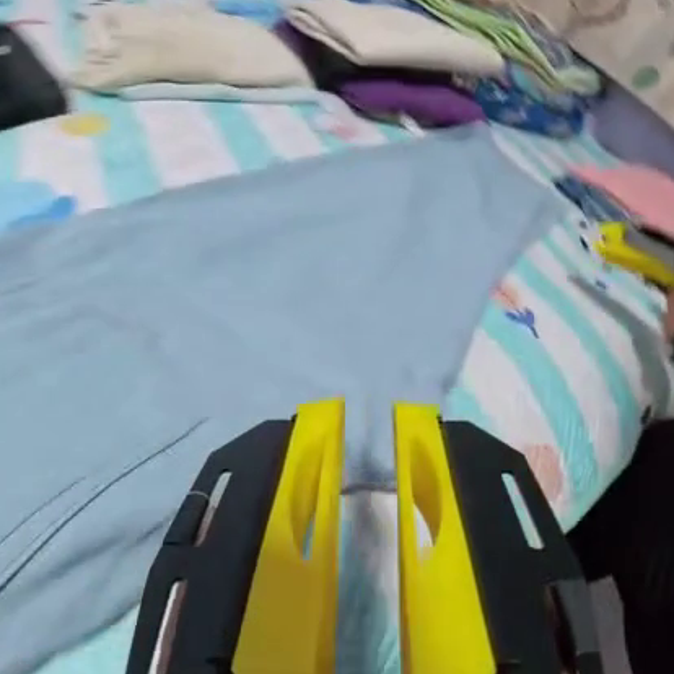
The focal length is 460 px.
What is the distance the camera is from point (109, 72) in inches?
23.64

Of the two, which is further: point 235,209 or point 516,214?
point 516,214

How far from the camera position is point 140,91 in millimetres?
617

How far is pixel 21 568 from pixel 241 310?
26.0 centimetres

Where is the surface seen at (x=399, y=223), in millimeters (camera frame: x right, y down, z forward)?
(83, -154, 609)

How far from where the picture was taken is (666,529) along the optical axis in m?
0.43

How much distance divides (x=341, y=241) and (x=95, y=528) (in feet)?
1.27

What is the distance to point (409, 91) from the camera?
0.87 meters

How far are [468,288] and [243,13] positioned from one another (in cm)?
109.7

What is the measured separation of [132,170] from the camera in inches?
19.79

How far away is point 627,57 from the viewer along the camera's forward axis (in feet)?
3.76

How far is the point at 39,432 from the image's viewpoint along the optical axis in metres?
0.27

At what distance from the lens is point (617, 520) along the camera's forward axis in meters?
0.49

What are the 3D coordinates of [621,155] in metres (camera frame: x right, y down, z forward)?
(0.985, -0.680, 1.383)

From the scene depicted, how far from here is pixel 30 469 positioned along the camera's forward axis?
0.796 feet

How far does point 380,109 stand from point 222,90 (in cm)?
31.3

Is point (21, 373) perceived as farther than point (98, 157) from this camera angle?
No

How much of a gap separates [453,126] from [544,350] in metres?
0.65

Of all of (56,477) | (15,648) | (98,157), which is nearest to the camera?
(15,648)

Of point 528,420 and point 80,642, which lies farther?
point 528,420

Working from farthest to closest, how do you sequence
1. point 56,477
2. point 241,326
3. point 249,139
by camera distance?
point 249,139 → point 241,326 → point 56,477

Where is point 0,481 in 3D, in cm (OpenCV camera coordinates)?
(-20.7, 7.9, 22.8)

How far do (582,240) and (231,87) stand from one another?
2.532 feet
